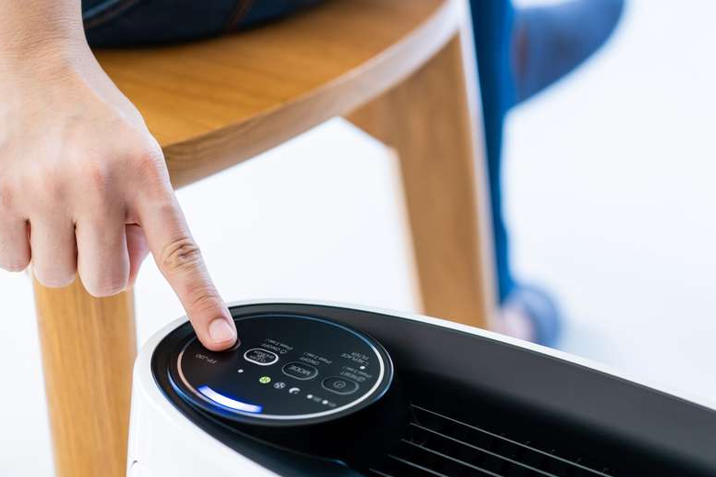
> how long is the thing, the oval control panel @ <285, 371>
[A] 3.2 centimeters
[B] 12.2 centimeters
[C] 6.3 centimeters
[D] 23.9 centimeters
[B]
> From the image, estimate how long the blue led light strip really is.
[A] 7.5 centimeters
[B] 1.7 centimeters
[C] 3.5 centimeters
[C]
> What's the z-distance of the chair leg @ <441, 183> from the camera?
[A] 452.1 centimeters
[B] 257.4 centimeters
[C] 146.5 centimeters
[C]
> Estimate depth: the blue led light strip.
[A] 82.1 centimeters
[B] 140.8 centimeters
[A]
